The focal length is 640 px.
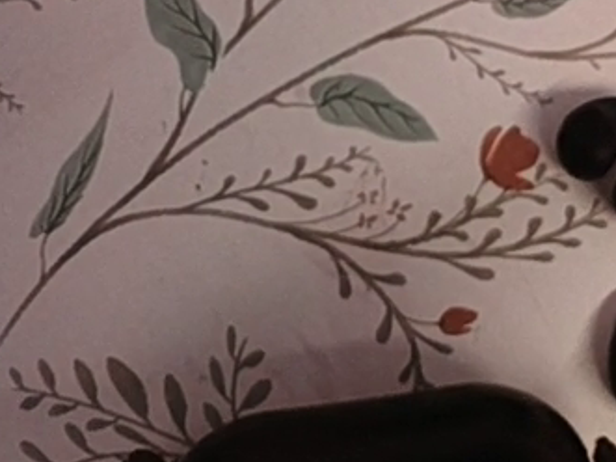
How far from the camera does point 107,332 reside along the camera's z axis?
108 mm

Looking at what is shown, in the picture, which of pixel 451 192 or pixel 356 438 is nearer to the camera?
pixel 356 438

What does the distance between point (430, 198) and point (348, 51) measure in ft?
0.101

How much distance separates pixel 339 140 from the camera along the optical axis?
0.362 feet

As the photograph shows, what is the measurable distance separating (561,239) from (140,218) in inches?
2.94

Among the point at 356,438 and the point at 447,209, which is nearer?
the point at 356,438

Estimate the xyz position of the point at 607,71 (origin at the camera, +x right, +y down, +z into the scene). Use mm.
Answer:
(58, -30, 110)

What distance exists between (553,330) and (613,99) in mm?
43

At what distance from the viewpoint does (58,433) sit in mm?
106

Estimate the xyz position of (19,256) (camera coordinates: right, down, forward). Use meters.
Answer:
(-0.054, 0.006, 0.110)

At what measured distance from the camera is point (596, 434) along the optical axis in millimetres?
103

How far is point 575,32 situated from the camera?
0.111 m

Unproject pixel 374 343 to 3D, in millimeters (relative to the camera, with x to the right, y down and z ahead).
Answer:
(11, 19, 106)

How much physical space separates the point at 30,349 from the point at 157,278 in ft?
0.092

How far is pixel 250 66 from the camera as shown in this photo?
0.369 feet

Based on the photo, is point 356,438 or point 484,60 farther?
point 484,60

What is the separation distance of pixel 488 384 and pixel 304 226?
40 millimetres

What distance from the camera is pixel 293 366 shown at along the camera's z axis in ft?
0.349

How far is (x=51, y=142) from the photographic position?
11.2cm

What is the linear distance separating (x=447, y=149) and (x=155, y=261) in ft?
0.180

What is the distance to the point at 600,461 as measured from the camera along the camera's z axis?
8.3 centimetres
